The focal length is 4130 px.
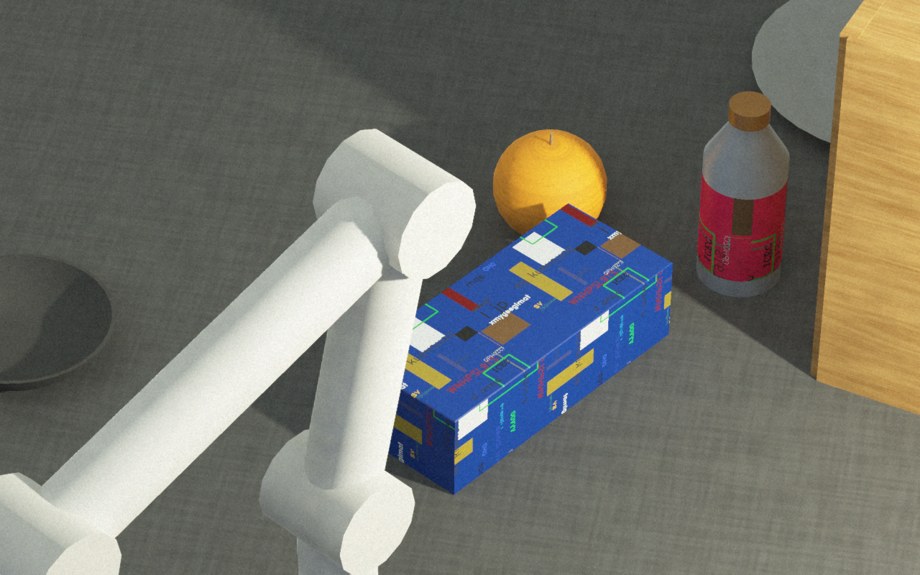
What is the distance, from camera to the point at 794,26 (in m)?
3.241

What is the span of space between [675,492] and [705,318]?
0.612ft

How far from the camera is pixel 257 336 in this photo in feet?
7.874

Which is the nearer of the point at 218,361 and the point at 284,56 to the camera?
the point at 218,361

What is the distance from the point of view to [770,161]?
2.945m

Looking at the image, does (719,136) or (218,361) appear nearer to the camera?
(218,361)

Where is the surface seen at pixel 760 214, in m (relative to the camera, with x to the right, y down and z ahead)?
(0.216, -0.052, 2.964)

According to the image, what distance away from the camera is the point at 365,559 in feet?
8.430

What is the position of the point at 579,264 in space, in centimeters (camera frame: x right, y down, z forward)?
(8.5, -1.6, 293.2)

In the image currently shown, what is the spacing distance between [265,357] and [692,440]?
22.44 inches

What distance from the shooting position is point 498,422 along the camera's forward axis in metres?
2.851

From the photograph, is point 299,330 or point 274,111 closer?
point 299,330

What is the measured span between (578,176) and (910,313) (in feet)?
0.940

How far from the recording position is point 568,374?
2.895 metres

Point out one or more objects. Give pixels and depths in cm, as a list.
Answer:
- bottle [743, 201]: 295.4 cm

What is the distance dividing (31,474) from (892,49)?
0.662 meters

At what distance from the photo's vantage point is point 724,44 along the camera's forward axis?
10.645ft

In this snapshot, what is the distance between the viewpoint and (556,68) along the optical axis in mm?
3218
